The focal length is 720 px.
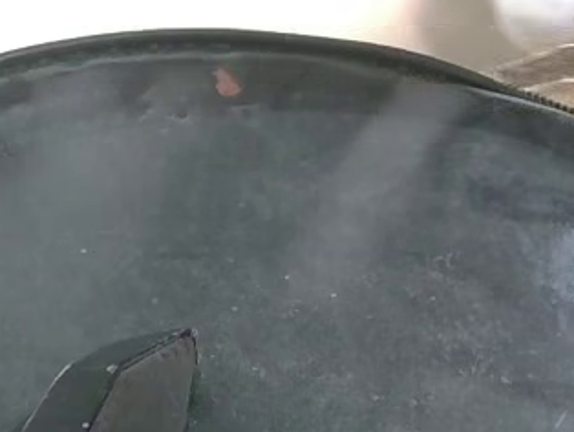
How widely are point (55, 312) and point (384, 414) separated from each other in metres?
0.058

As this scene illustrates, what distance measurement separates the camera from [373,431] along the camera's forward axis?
102 millimetres

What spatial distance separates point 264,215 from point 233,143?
0.020m

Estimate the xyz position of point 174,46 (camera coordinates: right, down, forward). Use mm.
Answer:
(-23, -36, 162)

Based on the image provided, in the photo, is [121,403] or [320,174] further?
[320,174]

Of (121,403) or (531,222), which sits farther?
(531,222)

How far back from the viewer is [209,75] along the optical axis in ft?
0.515

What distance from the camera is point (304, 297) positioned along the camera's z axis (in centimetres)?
12.0

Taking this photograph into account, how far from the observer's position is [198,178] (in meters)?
0.142

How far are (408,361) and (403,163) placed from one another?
0.138 feet

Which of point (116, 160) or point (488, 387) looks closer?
point (488, 387)

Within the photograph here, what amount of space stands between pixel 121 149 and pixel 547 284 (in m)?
0.086

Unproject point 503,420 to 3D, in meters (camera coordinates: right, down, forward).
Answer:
(0.031, 0.030, 0.099)

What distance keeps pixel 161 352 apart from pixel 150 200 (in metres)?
0.055

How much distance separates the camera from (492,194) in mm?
127

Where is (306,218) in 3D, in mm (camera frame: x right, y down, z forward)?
(4, 1, 131)

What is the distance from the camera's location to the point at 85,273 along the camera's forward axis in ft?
0.424

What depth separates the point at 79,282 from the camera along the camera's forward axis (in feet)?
0.420

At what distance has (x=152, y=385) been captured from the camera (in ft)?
0.281

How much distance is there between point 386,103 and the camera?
14.4cm

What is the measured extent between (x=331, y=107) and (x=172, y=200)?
37mm
